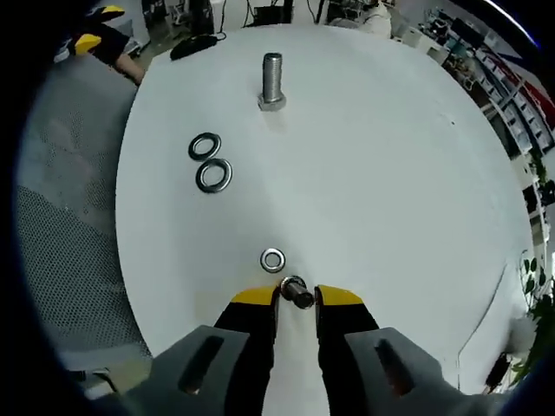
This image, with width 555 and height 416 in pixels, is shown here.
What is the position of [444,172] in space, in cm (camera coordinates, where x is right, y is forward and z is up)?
(22.2, 19.3, 4.8)

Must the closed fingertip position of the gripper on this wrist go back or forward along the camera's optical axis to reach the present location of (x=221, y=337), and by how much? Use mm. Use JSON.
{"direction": "back", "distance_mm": 77}

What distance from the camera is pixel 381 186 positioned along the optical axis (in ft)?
0.557

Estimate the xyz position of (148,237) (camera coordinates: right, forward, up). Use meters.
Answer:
(-0.132, 0.131, -0.029)

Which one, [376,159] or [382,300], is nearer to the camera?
[382,300]

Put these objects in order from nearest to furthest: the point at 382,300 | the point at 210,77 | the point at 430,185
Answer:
the point at 382,300 → the point at 430,185 → the point at 210,77

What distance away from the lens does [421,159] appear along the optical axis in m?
0.192

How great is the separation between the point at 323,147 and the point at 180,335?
0.737 feet

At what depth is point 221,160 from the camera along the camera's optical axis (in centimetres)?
16.1

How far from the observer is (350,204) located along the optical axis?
15.9 centimetres

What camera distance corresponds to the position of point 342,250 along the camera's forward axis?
14.6cm

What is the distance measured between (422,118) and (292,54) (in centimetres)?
25.8

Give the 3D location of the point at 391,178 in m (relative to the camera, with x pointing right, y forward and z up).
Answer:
(0.108, 0.174, 0.029)

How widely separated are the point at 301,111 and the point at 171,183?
162mm

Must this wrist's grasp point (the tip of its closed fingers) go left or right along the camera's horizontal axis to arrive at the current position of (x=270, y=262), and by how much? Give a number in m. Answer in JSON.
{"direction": "left", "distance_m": 0.027}

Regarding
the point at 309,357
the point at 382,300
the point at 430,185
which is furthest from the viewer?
the point at 430,185

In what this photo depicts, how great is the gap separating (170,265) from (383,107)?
12.70 inches

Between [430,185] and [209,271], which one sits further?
[430,185]

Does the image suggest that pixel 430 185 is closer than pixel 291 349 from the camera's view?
No

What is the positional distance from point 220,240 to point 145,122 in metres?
0.210

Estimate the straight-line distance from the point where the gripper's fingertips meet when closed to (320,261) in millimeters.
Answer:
22

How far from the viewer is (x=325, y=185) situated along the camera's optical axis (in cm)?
16.3

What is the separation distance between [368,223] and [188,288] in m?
0.167

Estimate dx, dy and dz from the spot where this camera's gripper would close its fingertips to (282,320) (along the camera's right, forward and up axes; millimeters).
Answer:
(-18, -5, -33)

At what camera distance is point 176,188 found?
0.149 meters

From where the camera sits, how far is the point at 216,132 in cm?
17.3

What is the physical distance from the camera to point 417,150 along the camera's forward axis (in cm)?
19.6
